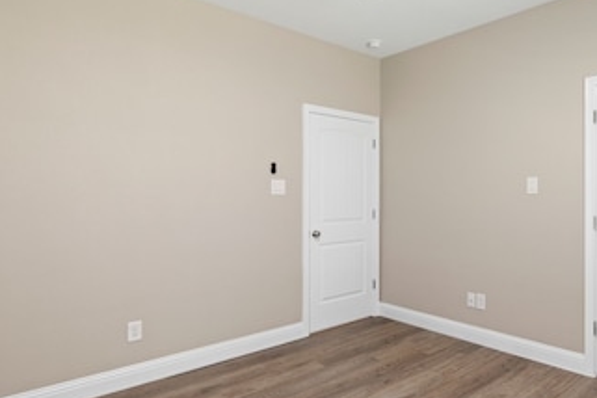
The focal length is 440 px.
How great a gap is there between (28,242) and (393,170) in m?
2.96

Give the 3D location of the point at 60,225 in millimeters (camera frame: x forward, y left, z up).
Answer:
(3036, 1374, -151)

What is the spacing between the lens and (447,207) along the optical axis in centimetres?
387

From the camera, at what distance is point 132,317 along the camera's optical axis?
3.29 meters

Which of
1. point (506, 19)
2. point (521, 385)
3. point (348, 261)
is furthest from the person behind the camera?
point (348, 261)

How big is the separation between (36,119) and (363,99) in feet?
8.84

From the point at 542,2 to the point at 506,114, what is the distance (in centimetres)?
87

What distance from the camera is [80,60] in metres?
3.06

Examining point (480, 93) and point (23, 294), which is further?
point (480, 93)

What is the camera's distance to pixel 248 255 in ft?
12.4

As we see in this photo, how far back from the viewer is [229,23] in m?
3.60

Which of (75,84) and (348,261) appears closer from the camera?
(75,84)

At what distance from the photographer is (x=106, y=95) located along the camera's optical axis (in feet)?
10.4

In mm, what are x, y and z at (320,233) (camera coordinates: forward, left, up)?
(4160, -261, -310)

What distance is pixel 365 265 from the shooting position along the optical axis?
14.7ft

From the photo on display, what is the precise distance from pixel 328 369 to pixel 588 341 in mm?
1864

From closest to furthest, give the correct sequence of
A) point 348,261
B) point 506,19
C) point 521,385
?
point 521,385
point 506,19
point 348,261

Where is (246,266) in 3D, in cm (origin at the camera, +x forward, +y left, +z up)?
(376, 36, -54)

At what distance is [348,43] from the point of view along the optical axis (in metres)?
4.16

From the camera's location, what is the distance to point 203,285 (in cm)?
356

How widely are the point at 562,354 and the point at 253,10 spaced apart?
3.51 meters

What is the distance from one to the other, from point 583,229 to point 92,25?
3.55 m
